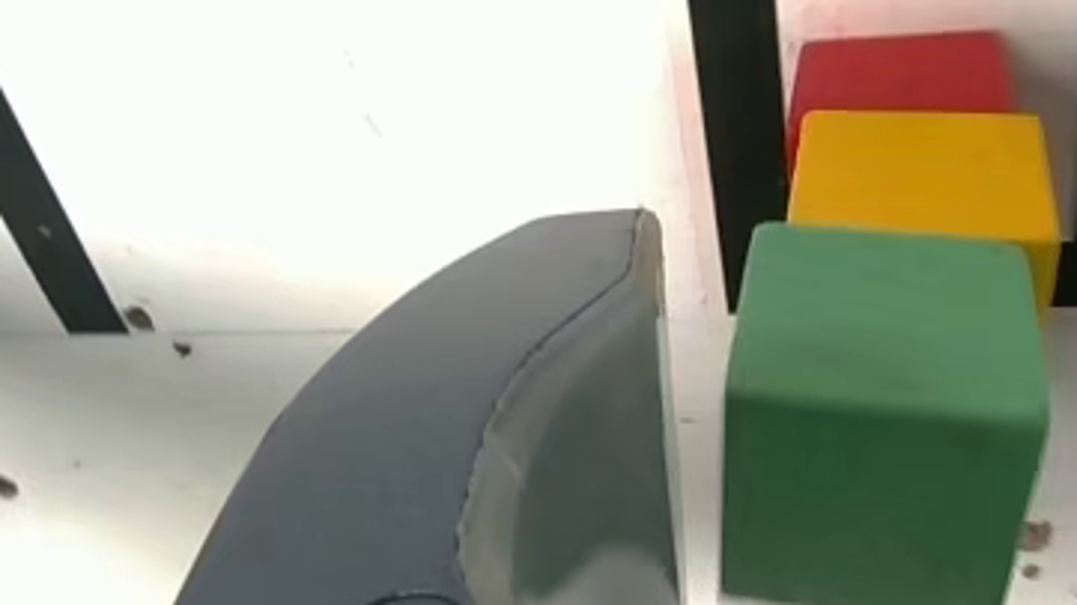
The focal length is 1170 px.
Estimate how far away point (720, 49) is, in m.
0.24
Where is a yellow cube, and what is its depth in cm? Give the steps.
Position in the image: (965, 177)
Endpoints: (798, 168), (1056, 217)
Apparent size = sqrt((1056 - 798)**2 + (217 - 168)**2) = 263 px
Real size ~ 4.2 cm
Distance = focal length * real size / apparent size = 1170 * 4.2 / 263 = 18.7 cm
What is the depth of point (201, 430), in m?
0.34
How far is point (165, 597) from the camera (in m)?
0.40
